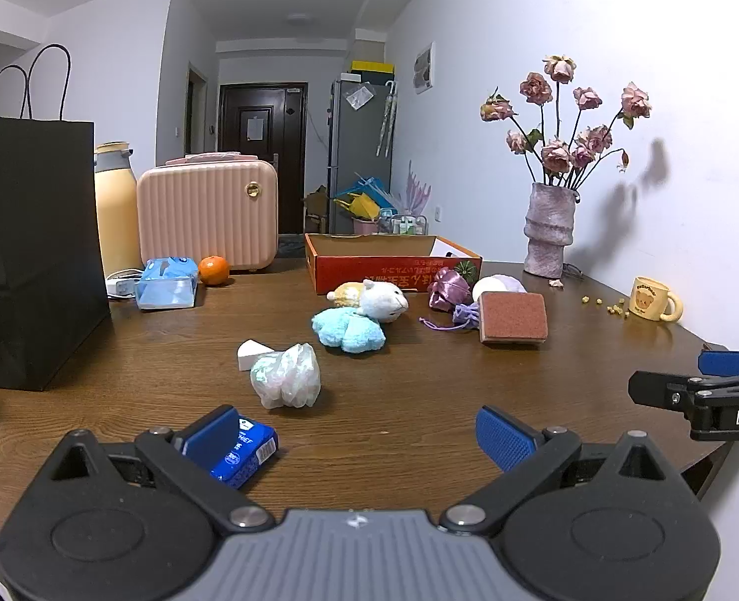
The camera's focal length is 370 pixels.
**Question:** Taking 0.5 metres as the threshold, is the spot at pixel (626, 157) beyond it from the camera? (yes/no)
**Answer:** Yes

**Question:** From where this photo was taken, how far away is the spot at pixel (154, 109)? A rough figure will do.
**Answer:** About 2.3 metres

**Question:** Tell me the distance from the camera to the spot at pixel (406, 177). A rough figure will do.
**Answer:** About 2.9 metres

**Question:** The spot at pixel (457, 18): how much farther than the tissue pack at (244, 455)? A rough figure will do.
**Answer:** About 1.4 metres

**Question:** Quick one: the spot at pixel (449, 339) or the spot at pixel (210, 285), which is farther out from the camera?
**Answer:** The spot at pixel (210, 285)

